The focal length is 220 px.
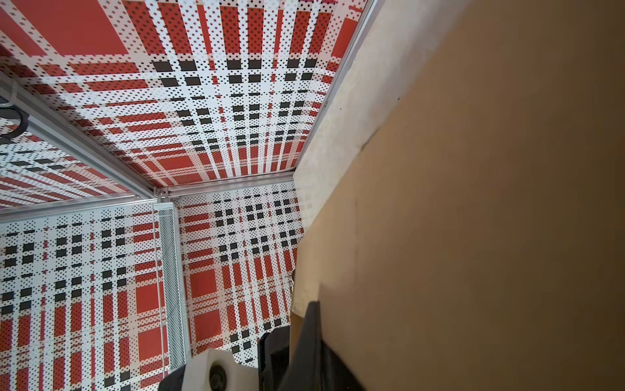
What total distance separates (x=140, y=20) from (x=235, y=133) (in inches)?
11.05

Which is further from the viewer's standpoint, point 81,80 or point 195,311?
point 195,311

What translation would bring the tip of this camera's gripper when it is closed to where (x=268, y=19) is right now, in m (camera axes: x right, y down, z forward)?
(-0.067, -0.277, 0.214)

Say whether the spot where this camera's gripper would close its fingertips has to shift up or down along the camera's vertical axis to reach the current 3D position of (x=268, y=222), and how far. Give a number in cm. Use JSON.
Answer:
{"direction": "down", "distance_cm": 5.4}

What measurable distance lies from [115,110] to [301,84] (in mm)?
332

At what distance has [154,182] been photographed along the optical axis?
652 mm

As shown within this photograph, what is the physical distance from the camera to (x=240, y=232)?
2.486ft

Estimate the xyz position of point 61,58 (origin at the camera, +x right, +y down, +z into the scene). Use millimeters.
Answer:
(-323, -156, 276)

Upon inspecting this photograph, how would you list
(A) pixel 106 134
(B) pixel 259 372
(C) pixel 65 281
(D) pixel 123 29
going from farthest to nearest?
(C) pixel 65 281 → (A) pixel 106 134 → (D) pixel 123 29 → (B) pixel 259 372

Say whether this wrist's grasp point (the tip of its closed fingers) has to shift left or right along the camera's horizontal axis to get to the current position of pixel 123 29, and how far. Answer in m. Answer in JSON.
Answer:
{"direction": "left", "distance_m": 0.236}

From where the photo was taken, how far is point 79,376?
561 millimetres

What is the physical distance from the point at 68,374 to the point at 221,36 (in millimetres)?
846

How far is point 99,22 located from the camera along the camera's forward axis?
25.4 centimetres

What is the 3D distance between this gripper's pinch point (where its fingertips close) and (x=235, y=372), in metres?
0.12

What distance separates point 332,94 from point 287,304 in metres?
0.63

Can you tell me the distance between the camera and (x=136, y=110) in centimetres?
38.7

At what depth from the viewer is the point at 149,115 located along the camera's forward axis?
405 millimetres

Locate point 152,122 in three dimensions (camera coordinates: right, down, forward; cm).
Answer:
(-31.8, -12.5, 42.3)

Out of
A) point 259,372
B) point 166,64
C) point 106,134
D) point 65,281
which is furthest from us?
point 65,281

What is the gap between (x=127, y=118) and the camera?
1.303 feet

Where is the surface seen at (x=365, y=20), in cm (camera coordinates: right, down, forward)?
(6.7, -22.1, 30.2)

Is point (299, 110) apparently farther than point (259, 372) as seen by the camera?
Yes

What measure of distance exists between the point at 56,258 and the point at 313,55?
850mm

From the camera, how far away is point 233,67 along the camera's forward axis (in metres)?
0.36

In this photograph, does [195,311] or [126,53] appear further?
[195,311]

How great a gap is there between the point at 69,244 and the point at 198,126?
0.54 metres

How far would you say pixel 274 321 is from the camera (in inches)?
28.19
